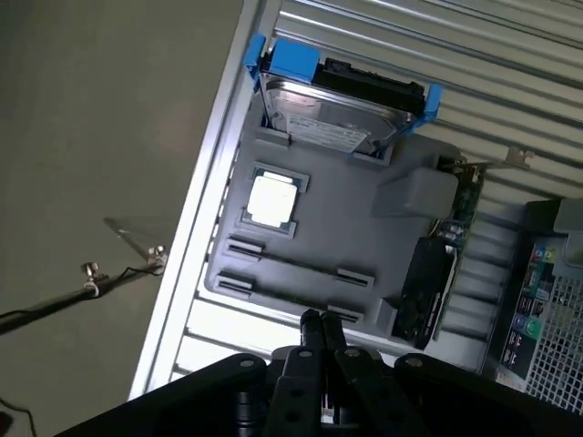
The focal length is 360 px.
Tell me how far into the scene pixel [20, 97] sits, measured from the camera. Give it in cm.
125.1
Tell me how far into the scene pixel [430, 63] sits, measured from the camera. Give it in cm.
36.8
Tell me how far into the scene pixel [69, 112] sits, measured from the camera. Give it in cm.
124.6
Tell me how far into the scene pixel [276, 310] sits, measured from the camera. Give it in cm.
36.2
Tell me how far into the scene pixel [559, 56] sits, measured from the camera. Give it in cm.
36.8
